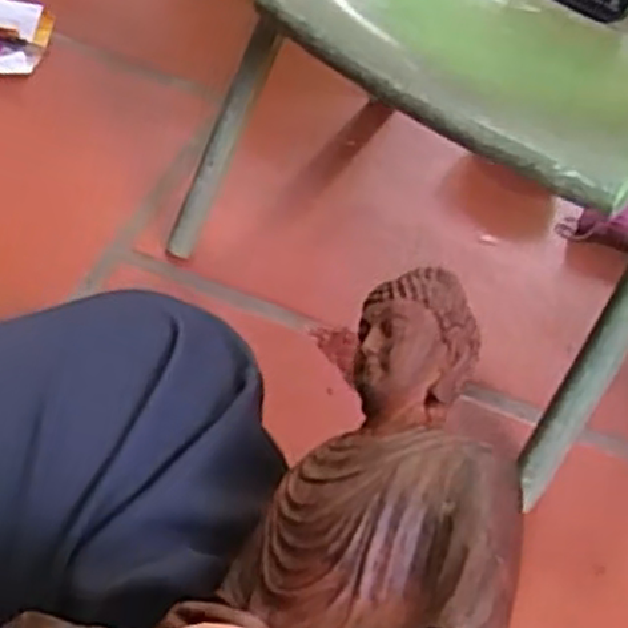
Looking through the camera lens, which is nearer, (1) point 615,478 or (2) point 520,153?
(2) point 520,153

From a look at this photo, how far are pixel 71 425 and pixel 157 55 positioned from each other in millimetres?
661

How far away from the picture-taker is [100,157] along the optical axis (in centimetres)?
83.6

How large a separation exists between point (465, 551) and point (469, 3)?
408 millimetres

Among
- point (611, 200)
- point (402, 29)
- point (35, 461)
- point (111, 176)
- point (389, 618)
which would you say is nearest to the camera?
point (389, 618)

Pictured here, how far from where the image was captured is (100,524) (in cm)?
40.8

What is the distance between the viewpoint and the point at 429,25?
0.588m

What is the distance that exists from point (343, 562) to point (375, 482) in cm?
3.2

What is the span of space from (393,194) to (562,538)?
34.3 cm

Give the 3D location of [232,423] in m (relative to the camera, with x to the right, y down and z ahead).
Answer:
(-0.039, 0.051, 0.451)

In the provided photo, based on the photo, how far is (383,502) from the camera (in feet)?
1.208

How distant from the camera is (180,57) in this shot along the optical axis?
3.232ft

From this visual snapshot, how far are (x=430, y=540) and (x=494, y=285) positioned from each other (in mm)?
482

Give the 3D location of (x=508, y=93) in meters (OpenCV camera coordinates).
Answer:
(0.115, -0.130, 0.561)

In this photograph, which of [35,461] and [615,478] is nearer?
[35,461]

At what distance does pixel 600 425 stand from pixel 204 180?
34.7 cm

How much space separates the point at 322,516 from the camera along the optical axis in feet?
1.238

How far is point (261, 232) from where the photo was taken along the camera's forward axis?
0.822m

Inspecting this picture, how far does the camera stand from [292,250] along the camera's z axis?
814 mm

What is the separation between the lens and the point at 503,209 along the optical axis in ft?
2.839

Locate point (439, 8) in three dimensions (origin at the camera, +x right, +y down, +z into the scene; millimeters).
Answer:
(82, -198, 610)

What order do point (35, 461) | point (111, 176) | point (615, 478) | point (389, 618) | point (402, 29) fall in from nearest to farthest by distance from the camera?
1. point (389, 618)
2. point (35, 461)
3. point (402, 29)
4. point (615, 478)
5. point (111, 176)
